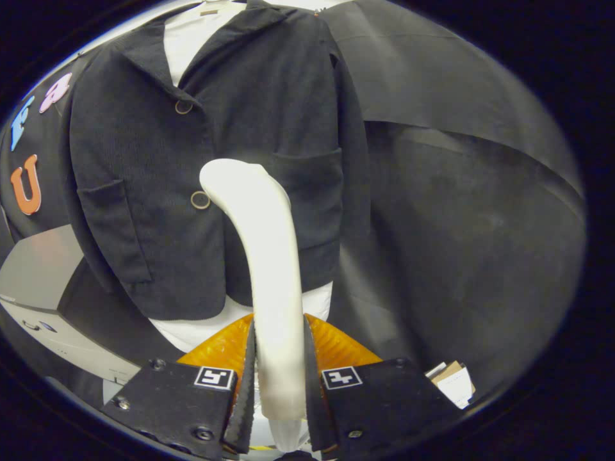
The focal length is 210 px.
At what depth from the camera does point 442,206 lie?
37.8 cm

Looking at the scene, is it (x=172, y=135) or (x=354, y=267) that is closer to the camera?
(x=172, y=135)

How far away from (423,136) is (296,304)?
1.491ft

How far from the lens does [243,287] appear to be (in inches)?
9.81

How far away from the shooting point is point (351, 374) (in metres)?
0.06

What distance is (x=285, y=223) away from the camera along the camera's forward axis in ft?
0.42

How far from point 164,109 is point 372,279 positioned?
736 millimetres

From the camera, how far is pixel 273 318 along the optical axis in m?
0.11

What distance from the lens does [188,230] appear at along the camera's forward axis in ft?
0.64

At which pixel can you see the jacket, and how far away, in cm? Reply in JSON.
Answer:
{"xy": [213, 147], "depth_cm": 16.8}

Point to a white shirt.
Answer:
[188,38]

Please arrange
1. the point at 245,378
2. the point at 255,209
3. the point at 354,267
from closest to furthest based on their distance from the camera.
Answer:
the point at 245,378 → the point at 255,209 → the point at 354,267

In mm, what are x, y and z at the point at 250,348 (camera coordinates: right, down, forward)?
(-28, 71, 88)

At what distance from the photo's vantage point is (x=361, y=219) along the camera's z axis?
0.31m

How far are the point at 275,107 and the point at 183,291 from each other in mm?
269

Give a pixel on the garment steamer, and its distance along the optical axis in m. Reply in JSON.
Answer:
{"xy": [266, 269], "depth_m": 0.117}

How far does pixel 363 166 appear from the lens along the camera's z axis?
0.835ft

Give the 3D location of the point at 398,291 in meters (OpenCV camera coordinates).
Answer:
(0.292, 0.217, 0.583)

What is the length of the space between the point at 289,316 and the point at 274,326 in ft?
0.04

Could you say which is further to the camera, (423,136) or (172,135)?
(423,136)
